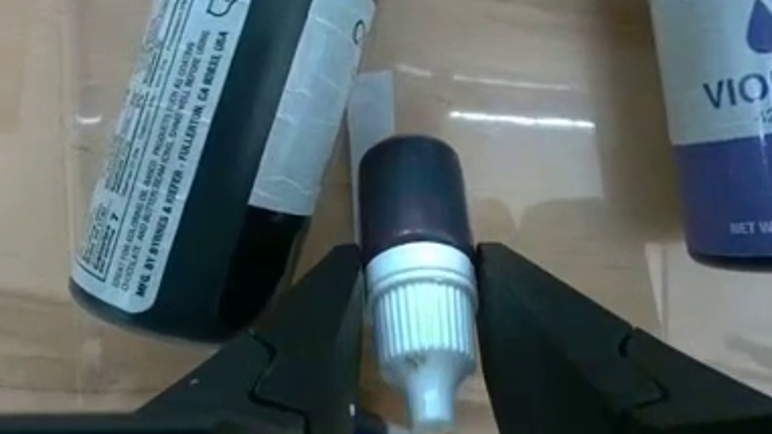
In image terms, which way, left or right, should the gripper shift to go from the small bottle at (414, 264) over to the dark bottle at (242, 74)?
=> left
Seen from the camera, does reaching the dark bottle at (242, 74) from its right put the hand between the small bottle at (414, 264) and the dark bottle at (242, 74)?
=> yes
